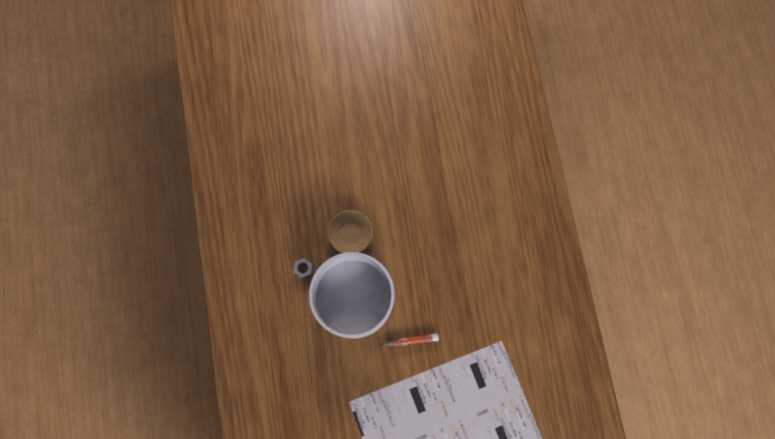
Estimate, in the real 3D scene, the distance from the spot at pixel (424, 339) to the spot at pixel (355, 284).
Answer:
15.9 centimetres
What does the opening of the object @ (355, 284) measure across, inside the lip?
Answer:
13.8 centimetres
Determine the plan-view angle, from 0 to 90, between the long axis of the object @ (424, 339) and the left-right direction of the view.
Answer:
7°
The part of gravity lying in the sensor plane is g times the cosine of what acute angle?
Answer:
78°
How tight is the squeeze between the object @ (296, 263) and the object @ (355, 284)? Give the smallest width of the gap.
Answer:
1.5 centimetres
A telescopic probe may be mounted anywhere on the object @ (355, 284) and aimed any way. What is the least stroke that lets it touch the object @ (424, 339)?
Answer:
2.4 centimetres
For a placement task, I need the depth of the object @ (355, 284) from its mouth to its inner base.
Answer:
6.7 centimetres
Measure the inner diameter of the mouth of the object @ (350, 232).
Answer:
7.9 centimetres
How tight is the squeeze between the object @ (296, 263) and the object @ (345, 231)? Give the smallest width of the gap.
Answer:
5.0 centimetres
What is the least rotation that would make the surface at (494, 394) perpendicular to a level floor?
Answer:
90°
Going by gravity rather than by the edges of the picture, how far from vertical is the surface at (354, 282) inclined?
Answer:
90°
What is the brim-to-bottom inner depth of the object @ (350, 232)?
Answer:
1.7 centimetres
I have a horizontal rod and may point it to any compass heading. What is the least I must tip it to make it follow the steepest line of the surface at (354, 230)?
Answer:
1°
